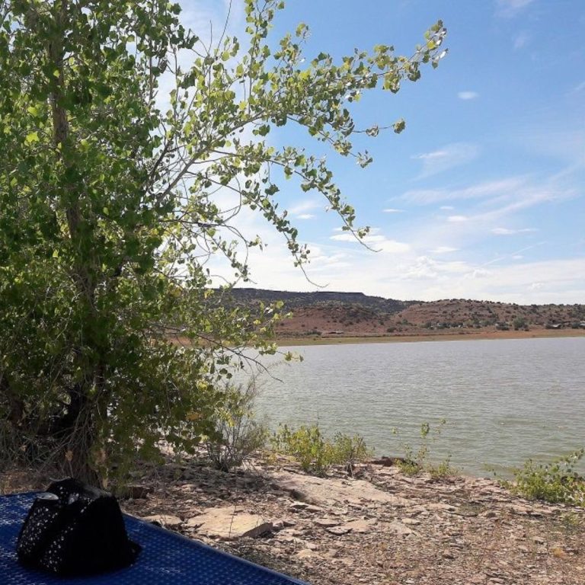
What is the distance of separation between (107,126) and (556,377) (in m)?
25.7

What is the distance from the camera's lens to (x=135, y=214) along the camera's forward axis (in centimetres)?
401

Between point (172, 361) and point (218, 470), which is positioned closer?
point (172, 361)

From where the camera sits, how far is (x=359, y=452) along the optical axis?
1071cm

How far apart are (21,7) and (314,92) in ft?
6.70

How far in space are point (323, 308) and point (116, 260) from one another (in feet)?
236

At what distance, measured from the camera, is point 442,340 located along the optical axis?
76.6 m

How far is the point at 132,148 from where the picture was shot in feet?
15.2

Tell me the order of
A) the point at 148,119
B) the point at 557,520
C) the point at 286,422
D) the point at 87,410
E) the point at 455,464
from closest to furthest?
1. the point at 148,119
2. the point at 87,410
3. the point at 557,520
4. the point at 455,464
5. the point at 286,422

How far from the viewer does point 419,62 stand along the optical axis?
4711 millimetres

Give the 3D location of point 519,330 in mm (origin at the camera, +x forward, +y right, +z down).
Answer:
(77812, 25416, 4300)

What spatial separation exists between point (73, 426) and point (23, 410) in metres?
0.42

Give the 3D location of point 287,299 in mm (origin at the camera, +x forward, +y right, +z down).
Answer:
(6000, -43, 62)

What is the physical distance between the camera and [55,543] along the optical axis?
11.6ft

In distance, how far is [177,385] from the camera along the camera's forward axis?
507cm

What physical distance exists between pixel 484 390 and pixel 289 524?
17160mm

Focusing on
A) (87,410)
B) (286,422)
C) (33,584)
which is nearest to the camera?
(33,584)

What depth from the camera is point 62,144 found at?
153 inches

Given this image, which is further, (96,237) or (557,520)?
(557,520)

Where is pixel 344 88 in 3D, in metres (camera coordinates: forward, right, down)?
(4.96, 0.37, -1.45)

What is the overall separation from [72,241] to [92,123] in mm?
742

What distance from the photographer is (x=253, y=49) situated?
516 cm

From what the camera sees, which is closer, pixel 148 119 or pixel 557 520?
pixel 148 119
